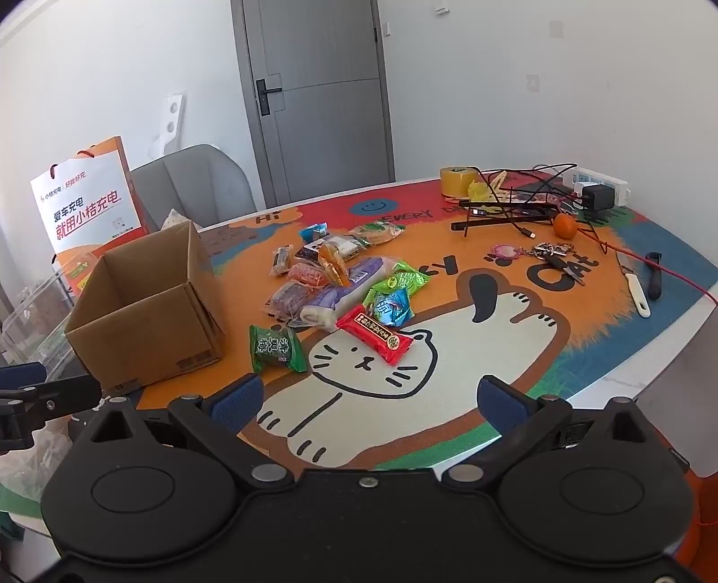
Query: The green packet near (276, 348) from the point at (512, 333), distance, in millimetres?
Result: 231
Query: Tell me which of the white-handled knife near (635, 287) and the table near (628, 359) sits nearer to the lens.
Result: table
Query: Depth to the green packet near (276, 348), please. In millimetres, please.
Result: 296
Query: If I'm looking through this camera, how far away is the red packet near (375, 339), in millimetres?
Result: 308
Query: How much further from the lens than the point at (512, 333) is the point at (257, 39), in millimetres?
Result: 1133
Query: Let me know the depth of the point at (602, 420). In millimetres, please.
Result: 66
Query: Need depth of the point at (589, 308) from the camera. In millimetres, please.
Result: 330
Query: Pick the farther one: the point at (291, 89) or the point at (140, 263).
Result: point at (291, 89)
